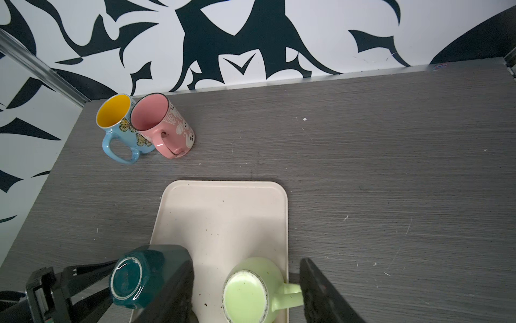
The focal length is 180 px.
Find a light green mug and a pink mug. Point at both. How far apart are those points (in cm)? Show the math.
Light green mug: pixel (257, 293), depth ≈ 21.2 cm
Pink mug: pixel (164, 128), depth ≈ 35.1 cm
Offset in the image plane ≈ 26.8 cm
Depth offset = 35.1 - 21.2 = 13.9 cm
Total distance = √(offset in the image plane² + depth offset²) = √(26.8² + 13.9²) = 30.2 cm
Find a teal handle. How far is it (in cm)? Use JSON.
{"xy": [110, 136], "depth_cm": 37.6}
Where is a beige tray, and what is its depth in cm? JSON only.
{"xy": [226, 220], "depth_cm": 35.8}
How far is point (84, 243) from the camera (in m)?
0.41
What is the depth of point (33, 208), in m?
0.48
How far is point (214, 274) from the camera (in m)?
0.33
